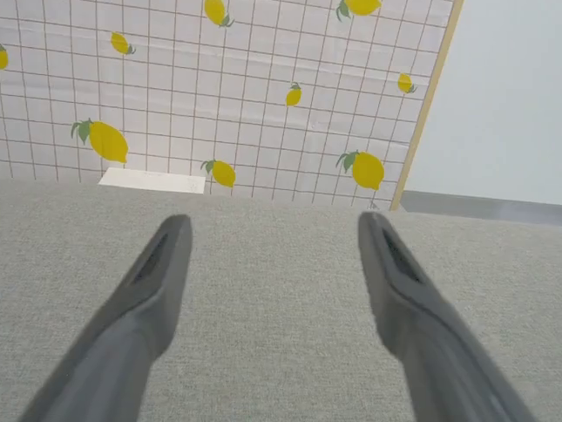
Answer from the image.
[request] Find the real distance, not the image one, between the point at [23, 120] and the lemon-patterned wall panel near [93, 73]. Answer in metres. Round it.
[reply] 0.20 m
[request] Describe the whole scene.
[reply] Two dark, out-of-focus gripper fingers reach over a speckled grey surface with nothing between them. Behind it is a white backdrop with a grid of thin lines and yellow lemons with green leaves. To the right of the backdrop is a plain pale area, and a flat white piece lies at the backdrop's base on the left.
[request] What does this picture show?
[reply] It shows two blurry dark gripper fingers over a plain grey surface, with a lemon-patterned grid backdrop behind it.
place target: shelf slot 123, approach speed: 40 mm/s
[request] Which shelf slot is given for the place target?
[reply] The place target is shelf slot 123.
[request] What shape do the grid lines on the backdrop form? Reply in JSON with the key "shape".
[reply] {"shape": "square"}
